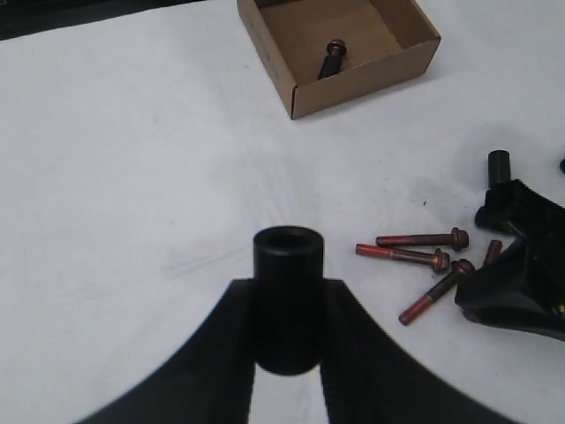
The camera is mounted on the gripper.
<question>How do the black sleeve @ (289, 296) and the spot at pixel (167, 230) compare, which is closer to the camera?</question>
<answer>black sleeve @ (289, 296)</answer>
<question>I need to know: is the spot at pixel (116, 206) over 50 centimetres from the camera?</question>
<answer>No</answer>
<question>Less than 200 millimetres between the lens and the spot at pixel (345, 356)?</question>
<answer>Yes</answer>
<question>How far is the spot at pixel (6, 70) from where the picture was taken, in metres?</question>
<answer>0.423</answer>
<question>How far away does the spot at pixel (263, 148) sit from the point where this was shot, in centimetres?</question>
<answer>39.5</answer>
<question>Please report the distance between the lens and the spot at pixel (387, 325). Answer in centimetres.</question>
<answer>33.2</answer>
